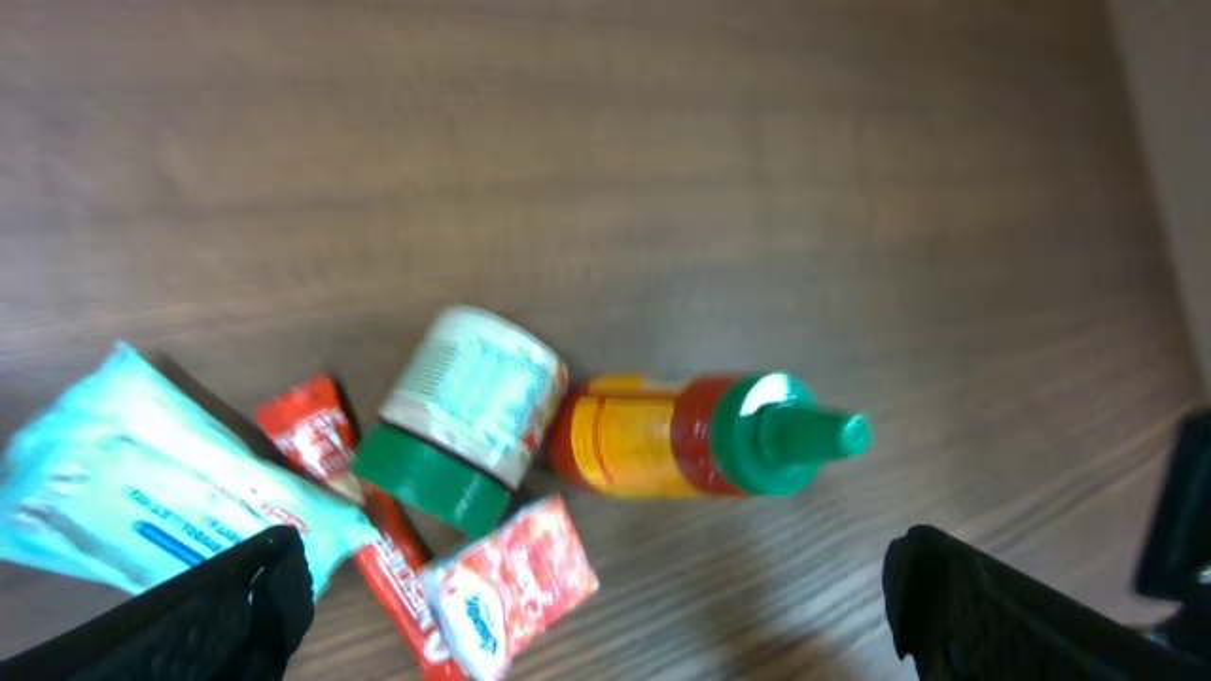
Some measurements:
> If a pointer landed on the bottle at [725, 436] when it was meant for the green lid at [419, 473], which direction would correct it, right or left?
Left.
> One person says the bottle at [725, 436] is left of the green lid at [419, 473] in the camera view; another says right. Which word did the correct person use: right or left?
Right.
